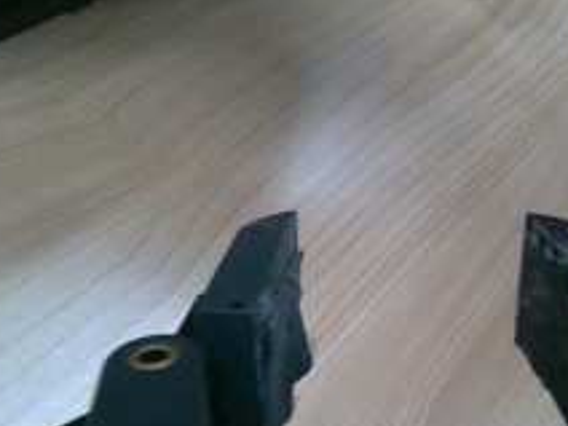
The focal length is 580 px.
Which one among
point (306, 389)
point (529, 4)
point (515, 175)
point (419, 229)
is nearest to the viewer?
point (306, 389)

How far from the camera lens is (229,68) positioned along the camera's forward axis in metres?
0.268

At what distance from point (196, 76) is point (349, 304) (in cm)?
11.8

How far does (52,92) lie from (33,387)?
113 millimetres

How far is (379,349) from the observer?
0.220 m

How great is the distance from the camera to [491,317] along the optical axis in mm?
240

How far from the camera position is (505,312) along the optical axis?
0.244 m

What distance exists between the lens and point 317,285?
226 millimetres

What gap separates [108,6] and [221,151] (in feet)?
0.272

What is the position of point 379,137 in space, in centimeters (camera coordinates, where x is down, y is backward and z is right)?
(-3.5, -27.2, 4.5)

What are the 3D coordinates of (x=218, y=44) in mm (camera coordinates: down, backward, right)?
(-76, -273, -29)

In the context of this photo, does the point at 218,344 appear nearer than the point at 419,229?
Yes

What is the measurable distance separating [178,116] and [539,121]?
0.195 meters

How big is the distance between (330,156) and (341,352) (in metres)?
0.089

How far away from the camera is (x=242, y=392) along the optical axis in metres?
0.077

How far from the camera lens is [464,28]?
1.090ft

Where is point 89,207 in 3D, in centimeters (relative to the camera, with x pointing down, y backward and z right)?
(-0.1, -21.7, -6.8)

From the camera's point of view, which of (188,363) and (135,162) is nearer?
(188,363)

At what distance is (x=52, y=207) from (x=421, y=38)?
208mm

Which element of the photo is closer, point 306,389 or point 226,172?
point 306,389

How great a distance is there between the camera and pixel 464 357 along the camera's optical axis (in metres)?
0.228

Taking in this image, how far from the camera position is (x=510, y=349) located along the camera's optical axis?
23.5 cm

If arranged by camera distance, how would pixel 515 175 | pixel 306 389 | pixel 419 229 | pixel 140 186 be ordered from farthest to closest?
1. pixel 515 175
2. pixel 419 229
3. pixel 140 186
4. pixel 306 389
